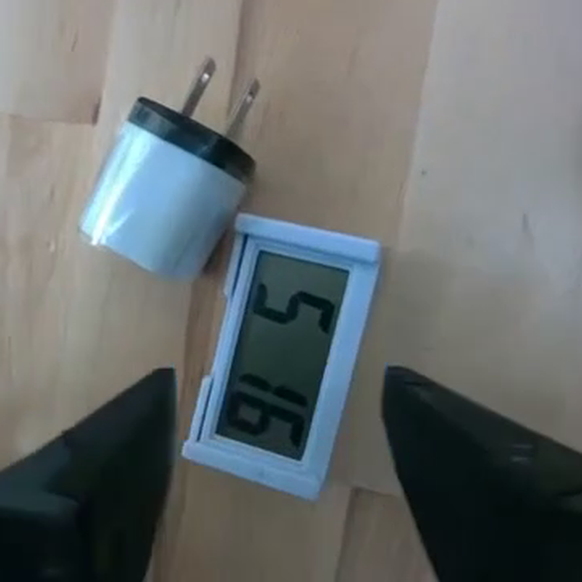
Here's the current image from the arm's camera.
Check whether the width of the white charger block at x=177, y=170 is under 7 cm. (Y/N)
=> Y
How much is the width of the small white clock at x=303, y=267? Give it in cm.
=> approximately 3.4 cm
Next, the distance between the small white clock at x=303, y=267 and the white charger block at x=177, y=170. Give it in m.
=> approximately 0.039 m
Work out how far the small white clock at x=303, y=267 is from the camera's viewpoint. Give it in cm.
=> approximately 13.0 cm
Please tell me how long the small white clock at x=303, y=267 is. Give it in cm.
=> approximately 6.3 cm
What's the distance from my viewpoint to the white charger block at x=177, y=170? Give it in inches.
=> approximately 4.5 in
